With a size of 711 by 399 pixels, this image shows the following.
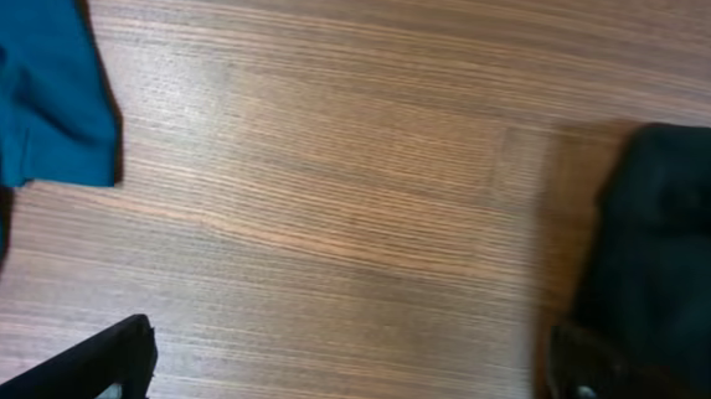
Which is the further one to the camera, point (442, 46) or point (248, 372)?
point (248, 372)

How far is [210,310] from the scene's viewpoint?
0.246m

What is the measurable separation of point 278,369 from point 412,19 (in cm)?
22.6

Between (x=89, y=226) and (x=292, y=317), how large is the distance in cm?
13.2

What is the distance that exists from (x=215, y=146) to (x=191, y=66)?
0.155 ft

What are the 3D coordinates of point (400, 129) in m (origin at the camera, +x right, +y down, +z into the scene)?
(0.026, -0.041, 0.235)

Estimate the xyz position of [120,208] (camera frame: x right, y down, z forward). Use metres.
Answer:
(-0.139, 0.006, 0.236)

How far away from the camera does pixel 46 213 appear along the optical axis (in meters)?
0.235

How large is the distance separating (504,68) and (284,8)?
5.15 inches

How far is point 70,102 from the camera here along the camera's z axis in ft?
0.719

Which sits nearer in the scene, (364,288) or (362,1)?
(362,1)

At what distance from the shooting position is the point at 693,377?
8.90 inches

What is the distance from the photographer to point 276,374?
0.828 feet

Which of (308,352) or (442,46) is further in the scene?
(308,352)

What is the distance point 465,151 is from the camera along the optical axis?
0.238m

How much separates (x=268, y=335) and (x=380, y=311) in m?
0.070

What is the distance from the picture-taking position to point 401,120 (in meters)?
0.235

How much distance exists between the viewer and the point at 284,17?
22.6 cm

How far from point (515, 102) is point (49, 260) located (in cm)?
29.3

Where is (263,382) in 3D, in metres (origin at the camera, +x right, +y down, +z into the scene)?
(-0.058, 0.115, 0.253)

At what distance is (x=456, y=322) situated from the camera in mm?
252
